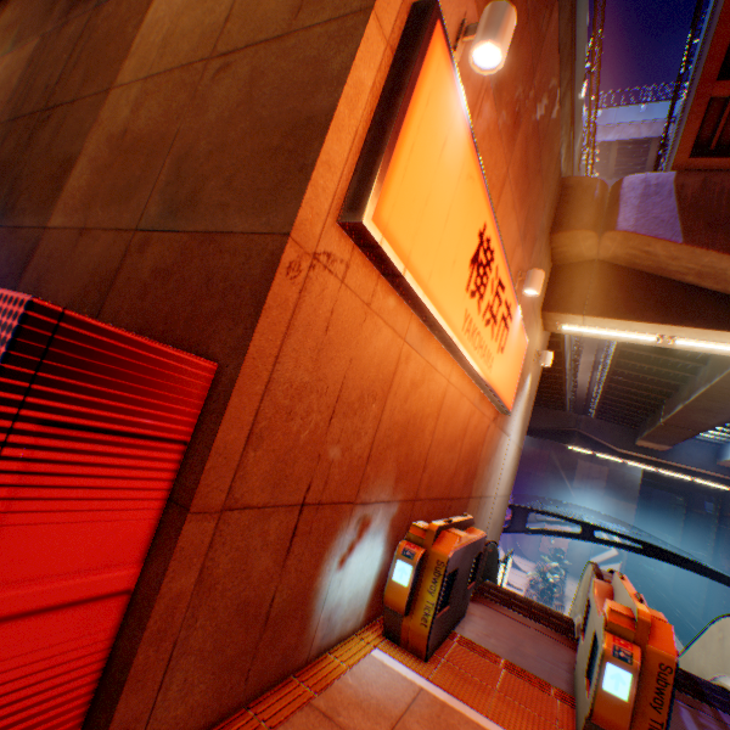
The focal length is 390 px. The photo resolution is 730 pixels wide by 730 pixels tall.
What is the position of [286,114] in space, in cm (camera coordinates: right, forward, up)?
(-49, 243, 155)

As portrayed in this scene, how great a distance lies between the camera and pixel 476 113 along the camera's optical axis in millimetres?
3992

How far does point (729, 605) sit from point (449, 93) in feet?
180

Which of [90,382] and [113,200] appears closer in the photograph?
[90,382]

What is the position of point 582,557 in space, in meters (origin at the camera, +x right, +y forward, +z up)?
(23.14, 41.25, -20.56)

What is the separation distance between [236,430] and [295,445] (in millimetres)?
525

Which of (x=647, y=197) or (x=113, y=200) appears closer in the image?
(x=113, y=200)

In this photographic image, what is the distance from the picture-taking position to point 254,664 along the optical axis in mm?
2547

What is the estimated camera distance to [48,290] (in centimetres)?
324

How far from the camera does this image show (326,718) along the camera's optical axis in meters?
2.64

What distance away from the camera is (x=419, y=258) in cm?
305

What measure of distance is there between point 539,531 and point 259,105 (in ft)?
65.8

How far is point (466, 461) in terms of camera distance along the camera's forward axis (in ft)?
21.2

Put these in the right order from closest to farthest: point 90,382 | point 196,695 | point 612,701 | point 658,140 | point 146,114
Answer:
point 90,382 → point 196,695 → point 612,701 → point 146,114 → point 658,140

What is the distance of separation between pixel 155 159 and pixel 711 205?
32.8ft

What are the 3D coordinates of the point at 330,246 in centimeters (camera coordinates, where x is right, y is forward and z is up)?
(-21, 240, 73)

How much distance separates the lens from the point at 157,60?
3553 mm

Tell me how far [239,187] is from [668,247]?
30.3 ft

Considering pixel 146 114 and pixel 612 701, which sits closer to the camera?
pixel 612 701

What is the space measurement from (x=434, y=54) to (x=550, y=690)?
18.7ft

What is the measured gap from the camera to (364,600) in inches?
153

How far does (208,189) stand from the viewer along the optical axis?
8.49ft

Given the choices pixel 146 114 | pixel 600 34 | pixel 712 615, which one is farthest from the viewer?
pixel 712 615
